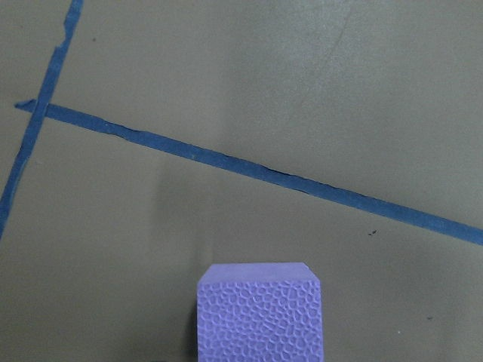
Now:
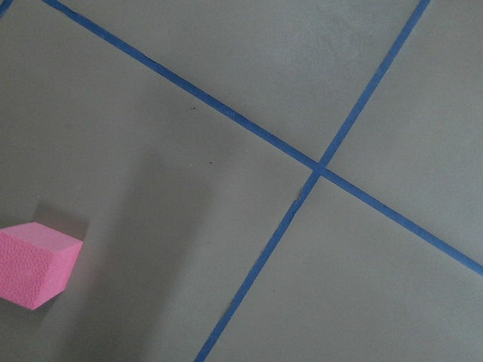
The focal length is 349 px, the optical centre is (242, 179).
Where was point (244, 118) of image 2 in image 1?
[460, 226]
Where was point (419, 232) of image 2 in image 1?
out of view
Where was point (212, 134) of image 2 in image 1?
[416, 267]
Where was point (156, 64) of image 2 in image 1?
[290, 177]
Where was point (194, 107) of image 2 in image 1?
[372, 230]
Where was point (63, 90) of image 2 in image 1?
[150, 262]
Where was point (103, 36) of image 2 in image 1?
[192, 156]
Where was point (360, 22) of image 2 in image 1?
out of view
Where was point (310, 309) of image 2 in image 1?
out of view
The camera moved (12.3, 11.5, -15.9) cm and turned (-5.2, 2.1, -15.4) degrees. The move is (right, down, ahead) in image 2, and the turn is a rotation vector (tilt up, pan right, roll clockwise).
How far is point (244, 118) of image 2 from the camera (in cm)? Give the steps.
In image 1: (460, 226)
Lens distortion: small
With the camera's turn undone = (460, 226) rotated by (5.2, -2.1, 15.4) degrees = (424, 246)
Shift in x = 424 − 244 = 180 px
Pixels from centre = 424 − 242 = 182 px
Depth = (focal length × move right − pixels from centre × move ahead) ÷ shift = (349 × 12.3 − 182 × (-15.9)) ÷ 180 = (4292.7 − (-2893.8)) ÷ 180 = 7186.5 ÷ 180 = 39.9 cm
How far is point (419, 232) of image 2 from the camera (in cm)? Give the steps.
In image 1: out of view, so can't triangulate
Depth by eye ≈ 40.2 cm
